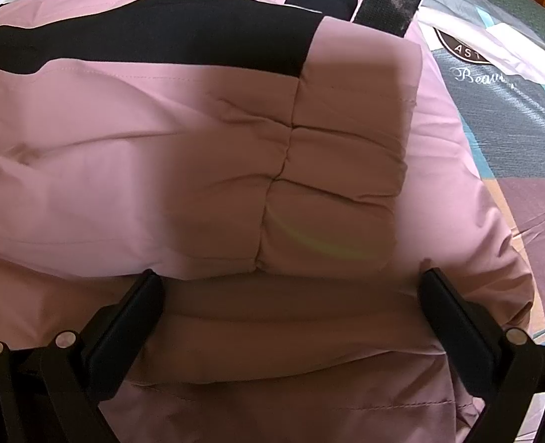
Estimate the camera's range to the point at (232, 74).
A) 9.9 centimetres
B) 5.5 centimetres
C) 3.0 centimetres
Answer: A)
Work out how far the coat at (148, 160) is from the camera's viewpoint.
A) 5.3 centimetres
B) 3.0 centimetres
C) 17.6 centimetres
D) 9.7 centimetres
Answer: D)
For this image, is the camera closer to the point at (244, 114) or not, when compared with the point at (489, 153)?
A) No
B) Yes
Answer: B)
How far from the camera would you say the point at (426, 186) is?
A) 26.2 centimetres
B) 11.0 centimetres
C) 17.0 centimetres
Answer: B)
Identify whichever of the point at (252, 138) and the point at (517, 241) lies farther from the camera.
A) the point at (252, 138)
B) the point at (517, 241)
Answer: B)
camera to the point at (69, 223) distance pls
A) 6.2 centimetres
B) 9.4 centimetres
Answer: B)
